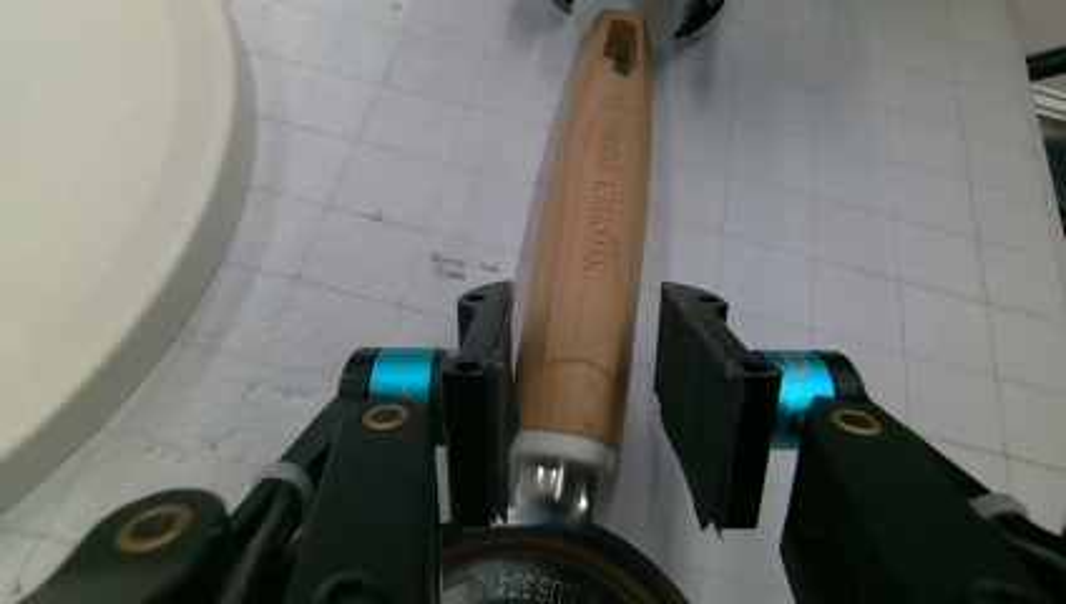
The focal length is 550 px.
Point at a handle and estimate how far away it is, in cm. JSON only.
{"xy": [574, 353], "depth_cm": 9.0}
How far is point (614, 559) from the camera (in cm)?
7.6
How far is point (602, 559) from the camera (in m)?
0.076
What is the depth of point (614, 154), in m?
0.106
